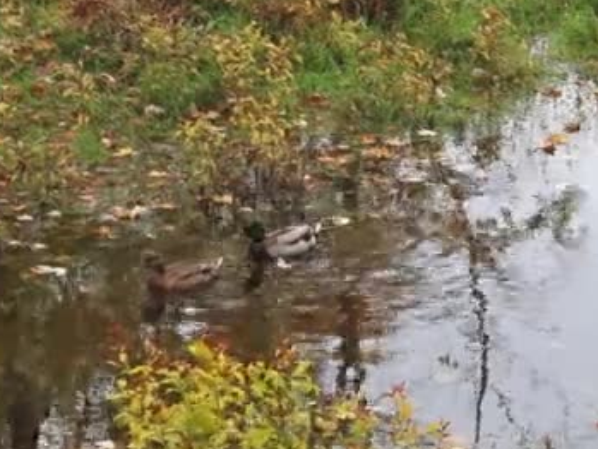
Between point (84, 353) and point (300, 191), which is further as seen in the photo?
point (300, 191)

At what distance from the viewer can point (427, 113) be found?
1217cm

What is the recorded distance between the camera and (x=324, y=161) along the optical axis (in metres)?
11.2

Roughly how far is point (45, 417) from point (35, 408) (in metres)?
0.11

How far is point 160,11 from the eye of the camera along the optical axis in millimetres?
13467

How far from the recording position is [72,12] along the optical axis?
44.3ft

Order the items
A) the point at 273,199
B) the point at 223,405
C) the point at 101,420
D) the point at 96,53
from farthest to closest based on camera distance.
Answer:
the point at 96,53, the point at 273,199, the point at 101,420, the point at 223,405

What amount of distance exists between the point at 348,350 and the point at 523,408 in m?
1.09

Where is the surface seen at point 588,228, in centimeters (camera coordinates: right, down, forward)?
(185, 3, 994)

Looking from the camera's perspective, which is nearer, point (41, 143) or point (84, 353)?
point (84, 353)

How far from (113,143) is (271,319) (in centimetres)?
342

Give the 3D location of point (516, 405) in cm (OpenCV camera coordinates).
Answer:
(105, 87, 747)

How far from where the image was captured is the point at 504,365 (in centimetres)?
791

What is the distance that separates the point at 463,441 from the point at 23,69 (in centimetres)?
685

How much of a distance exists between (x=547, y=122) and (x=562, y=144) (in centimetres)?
63

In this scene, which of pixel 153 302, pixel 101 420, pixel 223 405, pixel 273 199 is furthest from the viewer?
pixel 273 199

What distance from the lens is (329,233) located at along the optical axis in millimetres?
9857

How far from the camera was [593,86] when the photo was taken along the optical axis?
1321 cm

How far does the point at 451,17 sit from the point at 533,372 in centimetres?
657

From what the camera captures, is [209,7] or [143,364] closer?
[143,364]

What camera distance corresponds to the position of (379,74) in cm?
1239

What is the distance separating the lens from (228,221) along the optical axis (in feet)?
33.1

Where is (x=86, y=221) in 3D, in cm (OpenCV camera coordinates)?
(-136, -2, 1002)
